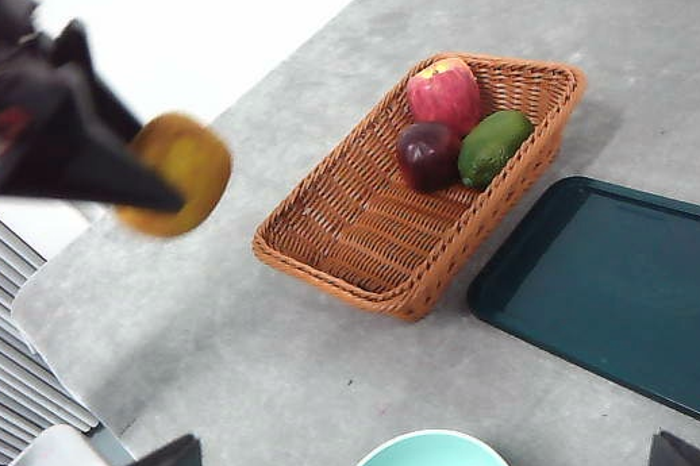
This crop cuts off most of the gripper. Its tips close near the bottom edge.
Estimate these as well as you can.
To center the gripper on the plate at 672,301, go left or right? The plate at 672,301? right.
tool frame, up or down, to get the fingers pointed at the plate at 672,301 The gripper should go down.
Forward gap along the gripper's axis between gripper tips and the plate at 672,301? Still 0.297 m.
